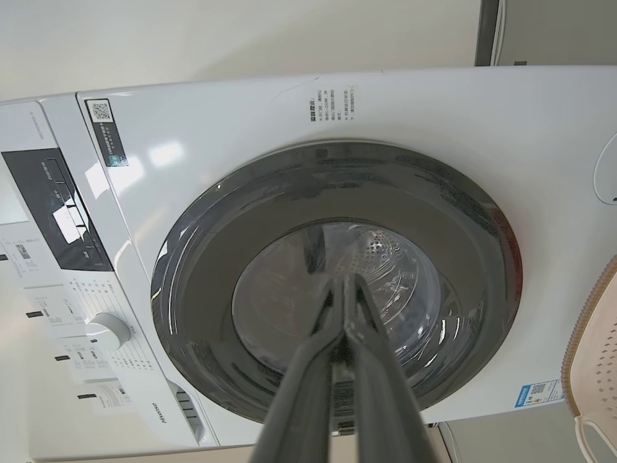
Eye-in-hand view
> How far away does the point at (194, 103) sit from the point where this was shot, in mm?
The camera is separated from the point at (194, 103) by 363 millimetres.
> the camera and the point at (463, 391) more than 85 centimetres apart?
nope
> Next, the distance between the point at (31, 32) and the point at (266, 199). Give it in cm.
Measured in 3D, the distance from the point at (31, 32) to the point at (266, 199) is 88.0 centimetres.
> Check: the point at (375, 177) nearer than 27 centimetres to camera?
nope
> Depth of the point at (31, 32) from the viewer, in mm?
Relative to the camera, the point at (31, 32) sits at a depth of 820 millimetres.
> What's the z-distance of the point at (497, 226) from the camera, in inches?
From the viewpoint of this photo, the point at (497, 226) is 15.1 inches away.
